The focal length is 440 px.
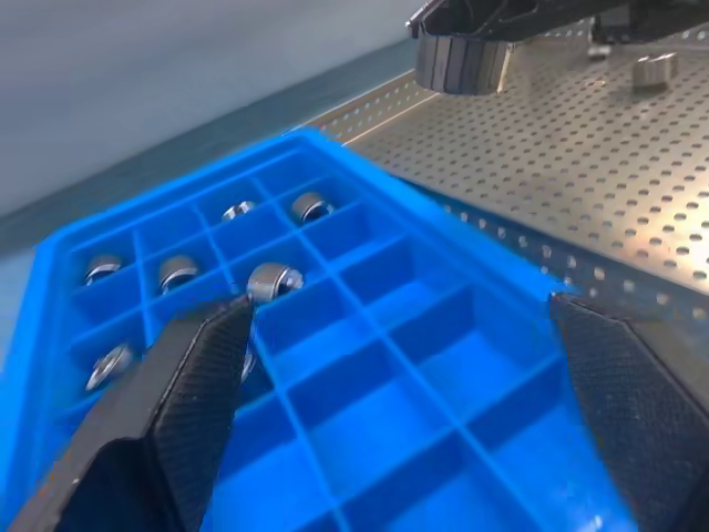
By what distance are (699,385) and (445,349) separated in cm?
15.6

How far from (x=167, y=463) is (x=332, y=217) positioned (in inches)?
9.17

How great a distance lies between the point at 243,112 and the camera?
2.138ft

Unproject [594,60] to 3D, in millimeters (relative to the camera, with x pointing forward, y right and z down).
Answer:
(503, 284, -248)

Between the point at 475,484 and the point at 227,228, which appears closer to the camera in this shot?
the point at 475,484

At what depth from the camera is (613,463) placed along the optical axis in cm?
7.9

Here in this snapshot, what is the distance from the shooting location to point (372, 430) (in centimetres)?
19.3

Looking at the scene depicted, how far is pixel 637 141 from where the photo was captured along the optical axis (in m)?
0.350

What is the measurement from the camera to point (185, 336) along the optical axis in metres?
0.075

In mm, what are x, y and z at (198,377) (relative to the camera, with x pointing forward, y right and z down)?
(73, -26, 18)

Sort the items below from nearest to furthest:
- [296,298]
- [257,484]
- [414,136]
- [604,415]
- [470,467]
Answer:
[604,415], [470,467], [257,484], [296,298], [414,136]

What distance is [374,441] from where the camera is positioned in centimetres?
18.9

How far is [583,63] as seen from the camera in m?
0.503

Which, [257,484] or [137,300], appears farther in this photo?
[137,300]

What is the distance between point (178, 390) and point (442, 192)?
320 mm

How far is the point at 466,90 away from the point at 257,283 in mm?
157

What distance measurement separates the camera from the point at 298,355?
0.236m

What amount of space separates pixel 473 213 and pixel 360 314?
0.499 ft

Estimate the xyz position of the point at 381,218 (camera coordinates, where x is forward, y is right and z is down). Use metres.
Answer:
(0.275, 0.018, -0.032)

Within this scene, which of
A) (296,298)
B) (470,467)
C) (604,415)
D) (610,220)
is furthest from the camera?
(610,220)

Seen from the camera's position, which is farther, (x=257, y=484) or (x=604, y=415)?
(x=257, y=484)

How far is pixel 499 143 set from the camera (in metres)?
0.407

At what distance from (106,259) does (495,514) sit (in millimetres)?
312
